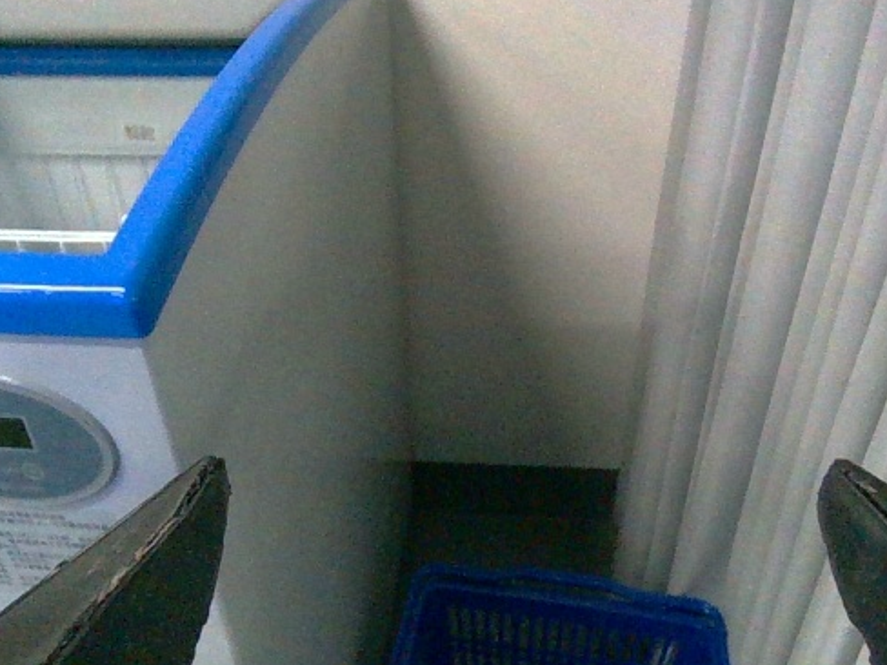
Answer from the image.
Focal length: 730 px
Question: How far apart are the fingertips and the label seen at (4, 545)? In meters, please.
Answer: 0.380 m

